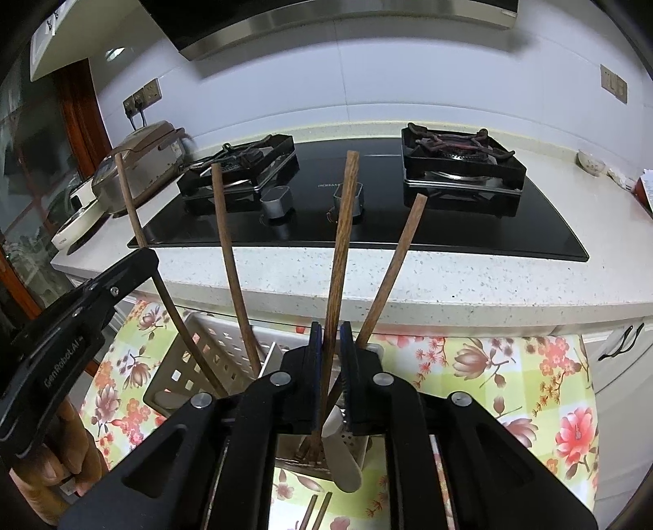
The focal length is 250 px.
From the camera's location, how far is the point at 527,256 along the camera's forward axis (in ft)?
0.756

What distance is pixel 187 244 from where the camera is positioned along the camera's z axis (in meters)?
0.351

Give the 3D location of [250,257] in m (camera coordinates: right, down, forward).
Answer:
(-0.096, -0.015, 0.302)

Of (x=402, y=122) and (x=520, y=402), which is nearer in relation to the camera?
(x=520, y=402)

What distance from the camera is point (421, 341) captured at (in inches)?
11.35

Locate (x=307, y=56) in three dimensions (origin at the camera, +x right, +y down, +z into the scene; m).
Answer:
(-0.057, -0.599, 0.516)

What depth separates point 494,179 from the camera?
320mm

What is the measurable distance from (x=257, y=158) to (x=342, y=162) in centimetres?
16.9

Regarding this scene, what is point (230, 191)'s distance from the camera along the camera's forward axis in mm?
443

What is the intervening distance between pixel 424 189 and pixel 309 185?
19.3 cm

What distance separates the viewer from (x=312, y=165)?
494 millimetres

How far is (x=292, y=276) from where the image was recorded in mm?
267

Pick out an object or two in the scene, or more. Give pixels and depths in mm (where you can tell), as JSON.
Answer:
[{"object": "basket", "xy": [215, 345], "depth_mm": 193}, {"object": "reddish-brown grained wooden chopstick", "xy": [340, 253]}, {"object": "lighter brown chopstick", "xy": [394, 265]}, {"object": "white plastic spoon", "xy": [343, 457]}]

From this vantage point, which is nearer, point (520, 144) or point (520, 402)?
point (520, 402)

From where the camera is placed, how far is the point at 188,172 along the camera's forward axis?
45.9 cm

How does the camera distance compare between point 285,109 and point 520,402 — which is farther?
point 285,109

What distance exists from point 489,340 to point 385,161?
37.2cm

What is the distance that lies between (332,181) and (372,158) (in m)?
0.126
